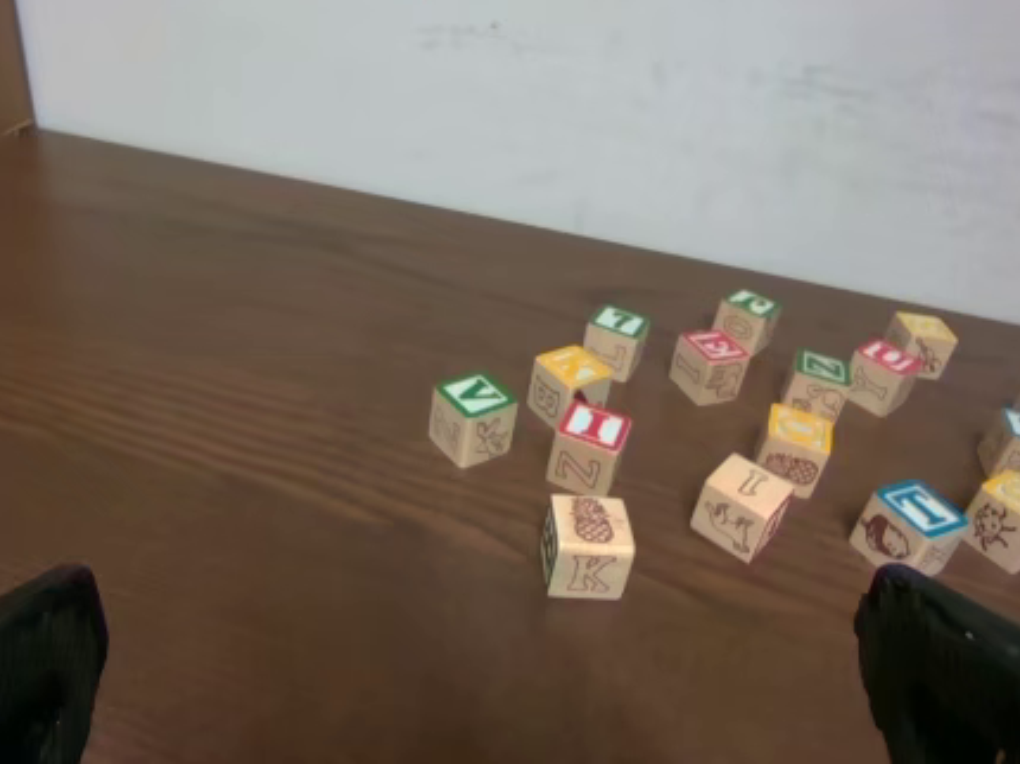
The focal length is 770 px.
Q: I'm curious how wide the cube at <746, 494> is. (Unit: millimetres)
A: About 33 mm
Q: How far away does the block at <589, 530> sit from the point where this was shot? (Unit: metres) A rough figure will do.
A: About 0.30 m
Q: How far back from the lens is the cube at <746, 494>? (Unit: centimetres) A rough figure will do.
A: About 33 cm
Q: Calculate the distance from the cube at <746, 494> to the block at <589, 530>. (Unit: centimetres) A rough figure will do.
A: About 8 cm
